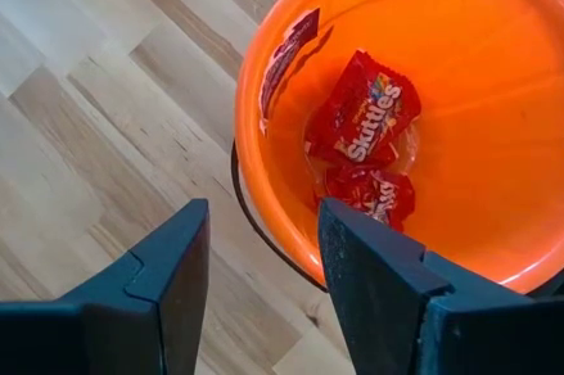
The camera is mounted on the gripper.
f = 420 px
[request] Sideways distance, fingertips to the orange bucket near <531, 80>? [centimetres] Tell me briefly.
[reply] Approximately 14.1cm to the right.
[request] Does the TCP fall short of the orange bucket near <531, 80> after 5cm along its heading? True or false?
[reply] True.
